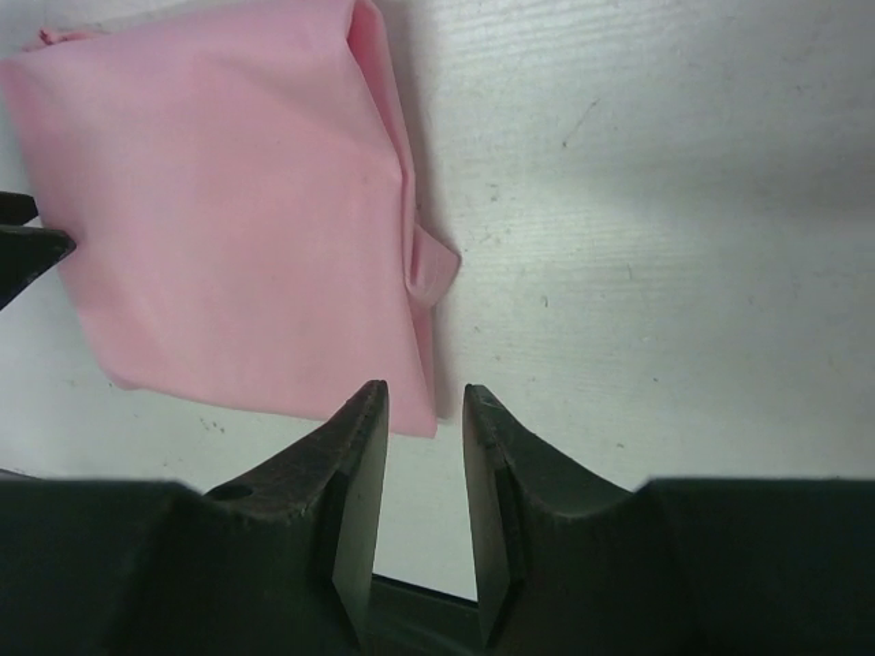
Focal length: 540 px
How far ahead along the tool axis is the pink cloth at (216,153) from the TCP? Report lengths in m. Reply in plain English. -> The forward offset of the pink cloth at (216,153) from the gripper's fingertips along the gripper's pointing direction is 0.152 metres.
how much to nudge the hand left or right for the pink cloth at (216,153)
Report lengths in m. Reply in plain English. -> With respect to the gripper tips, the lateral displacement of the pink cloth at (216,153) is 0.104 metres to the left.
